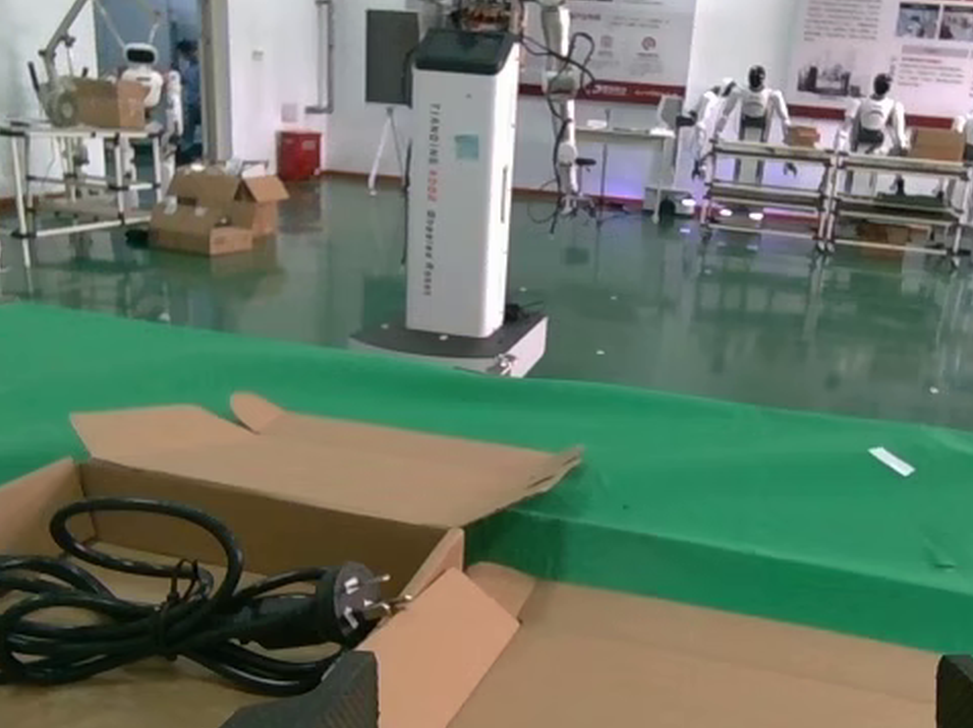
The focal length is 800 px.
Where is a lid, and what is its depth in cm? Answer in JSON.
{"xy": [381, 470], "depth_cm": 58.2}
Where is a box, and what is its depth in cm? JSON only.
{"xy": [106, 104], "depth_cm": 430.7}
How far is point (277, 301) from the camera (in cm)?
379.0
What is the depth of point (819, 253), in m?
5.67
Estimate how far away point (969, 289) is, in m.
4.97
